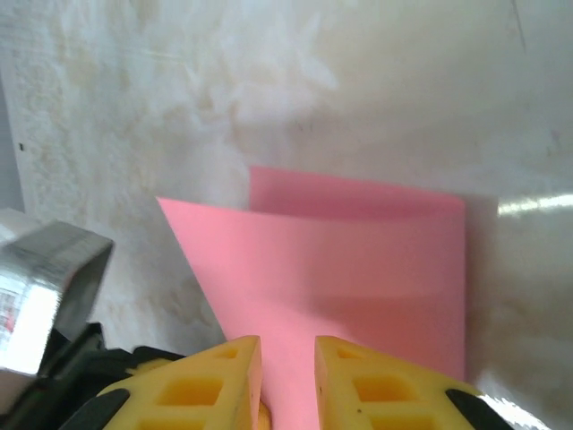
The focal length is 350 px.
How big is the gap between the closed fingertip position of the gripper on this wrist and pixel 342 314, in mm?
31

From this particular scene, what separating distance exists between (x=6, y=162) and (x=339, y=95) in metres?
0.678

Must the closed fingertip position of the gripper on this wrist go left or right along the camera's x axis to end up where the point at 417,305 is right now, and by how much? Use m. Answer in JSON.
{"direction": "right", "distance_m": 0.036}

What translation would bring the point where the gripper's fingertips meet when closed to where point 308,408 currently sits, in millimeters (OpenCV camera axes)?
(8, 40, 46)

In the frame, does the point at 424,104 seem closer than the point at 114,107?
Yes

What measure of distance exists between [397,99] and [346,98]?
18 millimetres

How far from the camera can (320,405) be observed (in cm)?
8.3

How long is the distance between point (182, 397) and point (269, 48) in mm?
116

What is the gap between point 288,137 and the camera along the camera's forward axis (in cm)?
12.9

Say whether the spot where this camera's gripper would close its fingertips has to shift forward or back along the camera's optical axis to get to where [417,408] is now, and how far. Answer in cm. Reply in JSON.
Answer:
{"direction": "back", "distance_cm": 3.5}

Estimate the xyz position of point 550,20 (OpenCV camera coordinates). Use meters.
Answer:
(0.055, -0.041, 0.073)

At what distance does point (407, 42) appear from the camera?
0.094 m

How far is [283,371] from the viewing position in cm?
14.6

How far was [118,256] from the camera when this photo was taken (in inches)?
10.72

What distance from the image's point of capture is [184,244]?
0.186 m

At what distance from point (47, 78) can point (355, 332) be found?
0.404 metres

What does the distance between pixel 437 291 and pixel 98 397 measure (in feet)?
0.270

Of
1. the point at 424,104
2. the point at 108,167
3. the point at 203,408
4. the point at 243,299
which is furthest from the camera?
the point at 108,167

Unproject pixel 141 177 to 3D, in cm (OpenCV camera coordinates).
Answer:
(-9.2, -2.6, 22.3)

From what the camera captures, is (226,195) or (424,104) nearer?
(424,104)

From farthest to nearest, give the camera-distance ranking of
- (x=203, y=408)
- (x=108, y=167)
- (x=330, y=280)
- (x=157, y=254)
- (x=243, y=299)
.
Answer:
(x=108, y=167), (x=157, y=254), (x=243, y=299), (x=330, y=280), (x=203, y=408)

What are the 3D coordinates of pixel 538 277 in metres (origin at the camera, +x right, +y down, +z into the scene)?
(0.058, 0.013, 0.080)

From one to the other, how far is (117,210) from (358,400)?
0.247 metres

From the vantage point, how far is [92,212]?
1.005 feet

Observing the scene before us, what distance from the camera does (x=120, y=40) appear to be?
220 millimetres

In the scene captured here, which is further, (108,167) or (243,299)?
(108,167)

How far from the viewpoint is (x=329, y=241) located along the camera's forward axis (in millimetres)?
119
